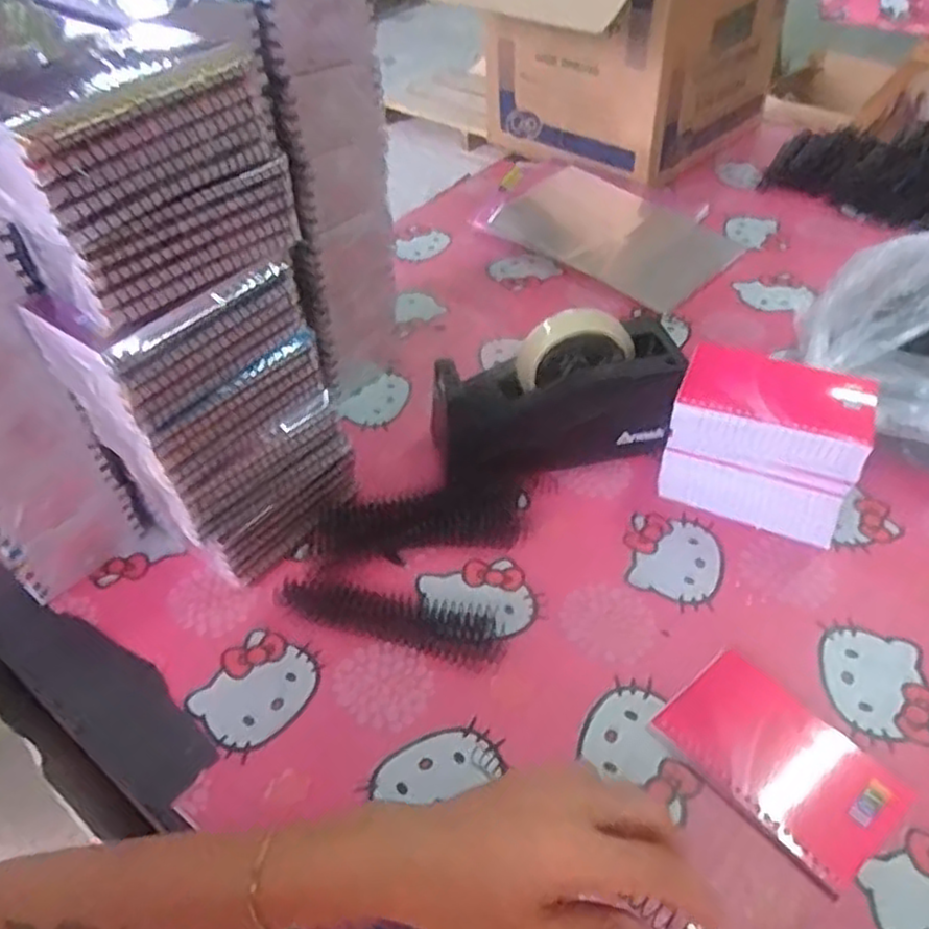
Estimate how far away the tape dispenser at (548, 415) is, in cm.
62.1
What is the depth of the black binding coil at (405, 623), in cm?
53.8
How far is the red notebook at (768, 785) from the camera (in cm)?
46.3
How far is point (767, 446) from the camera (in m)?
0.547
